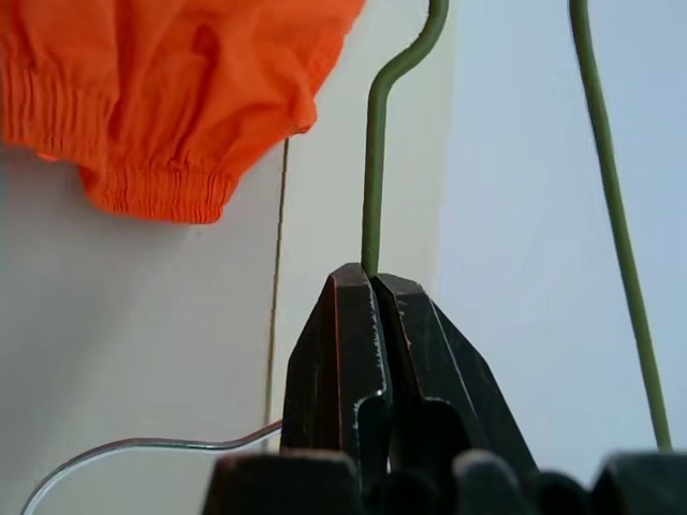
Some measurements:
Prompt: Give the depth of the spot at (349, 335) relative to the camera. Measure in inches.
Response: 2.6 in

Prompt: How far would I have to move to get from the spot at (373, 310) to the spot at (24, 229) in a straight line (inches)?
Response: 7.6 in

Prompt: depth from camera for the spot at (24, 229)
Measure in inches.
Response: 7.6 in

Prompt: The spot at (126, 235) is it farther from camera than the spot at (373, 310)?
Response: yes

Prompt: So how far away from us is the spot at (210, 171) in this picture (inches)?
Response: 9.1 in

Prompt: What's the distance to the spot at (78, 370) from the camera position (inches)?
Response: 8.9 in

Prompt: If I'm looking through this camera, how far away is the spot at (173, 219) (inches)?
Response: 9.0 in

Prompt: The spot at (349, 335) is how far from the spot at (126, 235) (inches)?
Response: 8.2 in

